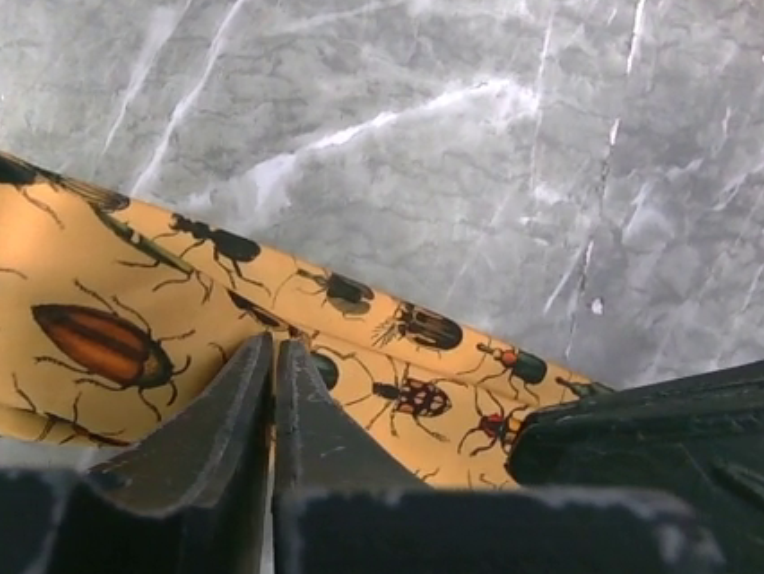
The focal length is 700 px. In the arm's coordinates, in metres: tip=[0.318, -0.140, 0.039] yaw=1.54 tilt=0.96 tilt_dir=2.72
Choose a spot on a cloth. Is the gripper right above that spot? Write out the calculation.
Cloth: at (79, 311)
Going straight down, the gripper lands at: (228, 341)
Gap right in the image ≈ -0.042 m
Gap up in the image ≈ 0.011 m
Image right, in the arm's axes = (cos(yaw), sin(yaw)) = (cos(1.54), sin(1.54)) = (0.031, 1.000)
Image up, in the arm's axes = (-sin(yaw), cos(yaw)) = (-1.000, 0.031)
Move = gap right × image right + gap up × image up = -0.042 × (0.031, 1.000) + 0.011 × (-1.000, 0.031) = (-0.012, -0.042) m
Goal = tip + move = (0.318, -0.140) + (-0.012, -0.042) = (0.306, -0.182) m
Length of the move = √((-0.012)² + (-0.042)²) = 0.044 m
Lined up (within 0.02 m)? 0.044 ≥ 0.02, so no
